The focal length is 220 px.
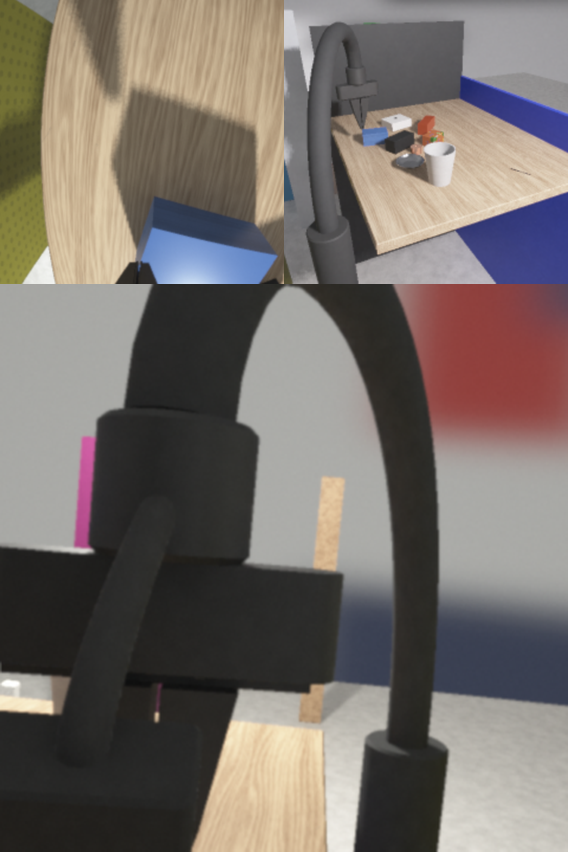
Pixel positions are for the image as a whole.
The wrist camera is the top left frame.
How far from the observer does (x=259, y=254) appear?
11.4 centimetres

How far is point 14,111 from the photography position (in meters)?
0.575

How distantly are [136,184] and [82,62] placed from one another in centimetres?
9.8

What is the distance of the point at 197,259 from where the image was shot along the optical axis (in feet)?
0.386

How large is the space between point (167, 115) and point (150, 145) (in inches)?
0.93

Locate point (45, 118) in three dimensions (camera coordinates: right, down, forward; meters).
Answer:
(-0.073, -0.020, 0.158)

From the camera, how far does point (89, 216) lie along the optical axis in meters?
0.168

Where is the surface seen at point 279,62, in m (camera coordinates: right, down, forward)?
(0.099, -0.064, 0.137)

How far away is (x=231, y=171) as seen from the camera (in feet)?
0.503

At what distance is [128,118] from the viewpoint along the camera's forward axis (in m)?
0.154

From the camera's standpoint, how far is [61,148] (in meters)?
0.161

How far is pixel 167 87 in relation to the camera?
14.8cm

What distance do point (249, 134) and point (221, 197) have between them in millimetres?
52
